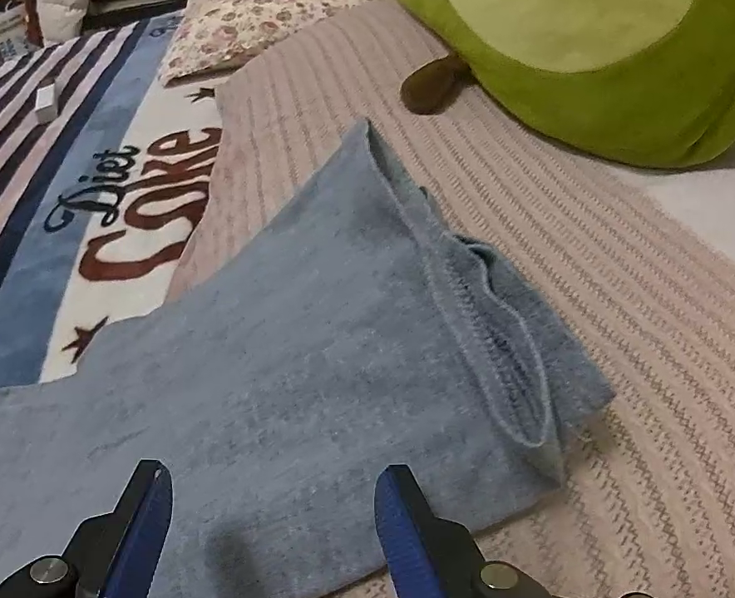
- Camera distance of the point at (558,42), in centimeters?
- 26.2 cm.
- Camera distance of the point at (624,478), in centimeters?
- 12.7 cm.
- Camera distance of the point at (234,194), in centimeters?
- 30.8 cm.
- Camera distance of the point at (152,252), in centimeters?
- 35.0 cm.
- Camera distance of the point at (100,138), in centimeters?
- 50.5 cm.
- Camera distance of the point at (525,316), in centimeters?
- 14.1 cm.
